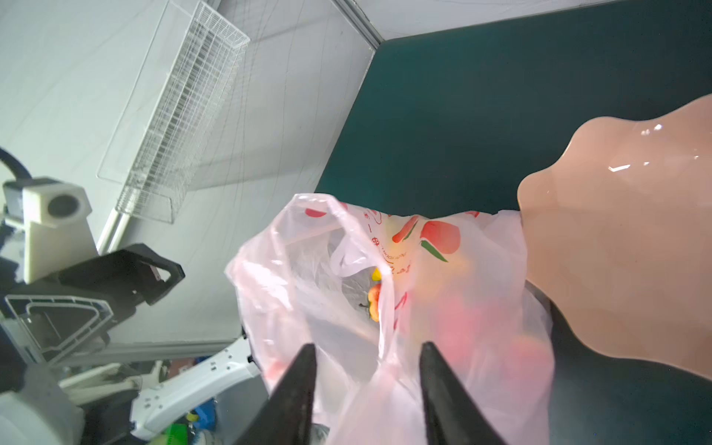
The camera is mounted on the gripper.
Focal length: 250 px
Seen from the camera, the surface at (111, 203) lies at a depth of 0.531 m.
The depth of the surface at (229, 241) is 0.734 m.
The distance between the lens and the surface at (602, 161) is 0.307 m.
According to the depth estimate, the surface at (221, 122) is 0.622 m from the camera.
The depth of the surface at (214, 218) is 0.688 m.
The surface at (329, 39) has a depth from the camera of 0.703 m.
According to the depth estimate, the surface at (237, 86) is 0.617 m from the camera.
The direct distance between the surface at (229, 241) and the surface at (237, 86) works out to 0.395 m.
